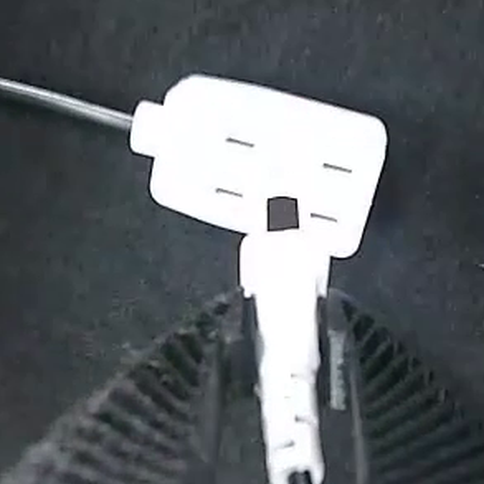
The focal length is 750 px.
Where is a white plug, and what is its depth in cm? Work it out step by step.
Location: (232, 146)
Endpoints: (132, 127), (374, 193)
Apparent size = sqrt((374 - 132)^2 + (193 - 127)^2) = 251 px
True size: about 5.6 cm
Distance from the camera = focal length * true size / apparent size = 750 * 5.6 / 251 = 16.7 cm
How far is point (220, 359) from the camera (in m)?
0.113
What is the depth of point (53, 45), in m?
0.175
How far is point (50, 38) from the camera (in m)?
0.175
